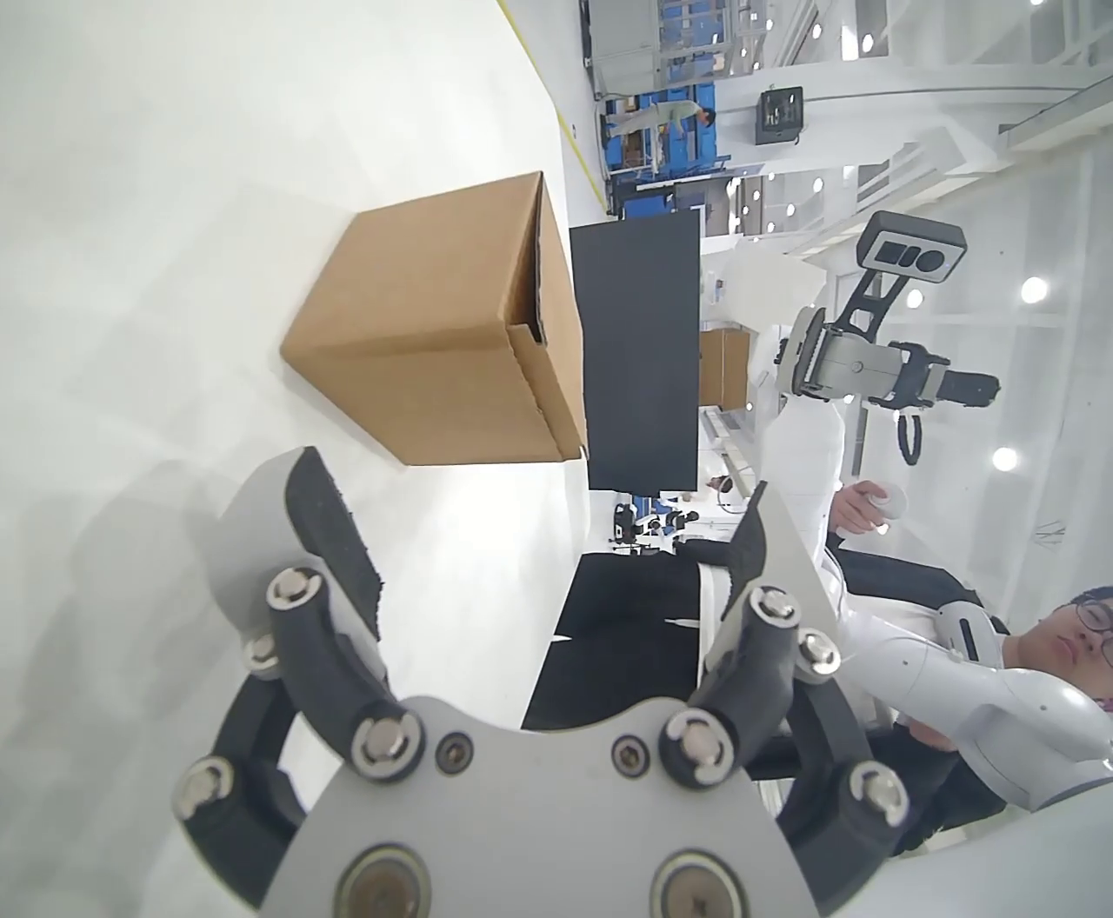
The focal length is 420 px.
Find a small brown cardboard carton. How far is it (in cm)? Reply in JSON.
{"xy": [438, 326], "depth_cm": 12.0}
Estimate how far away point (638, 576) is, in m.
0.817
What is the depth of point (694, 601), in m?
0.752
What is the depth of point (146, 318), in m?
0.098
